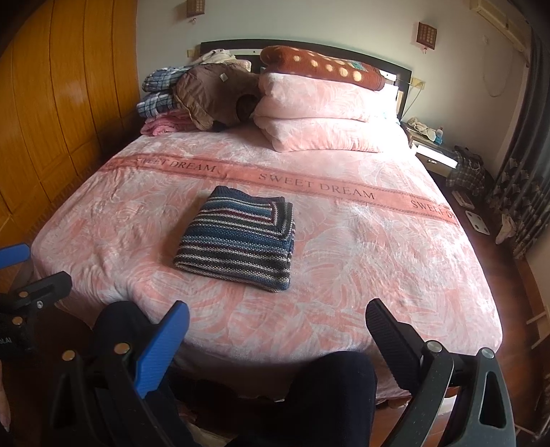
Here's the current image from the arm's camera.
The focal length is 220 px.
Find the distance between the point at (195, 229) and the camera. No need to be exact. roughly 48 cm
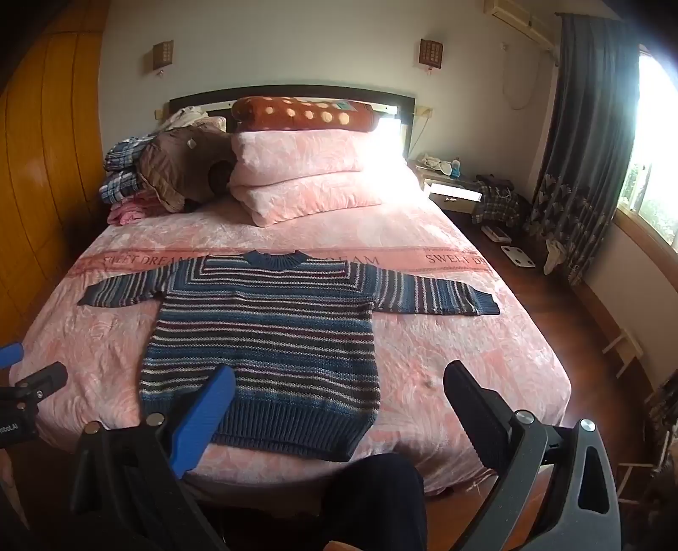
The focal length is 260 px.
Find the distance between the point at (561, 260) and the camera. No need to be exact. roughly 163 cm
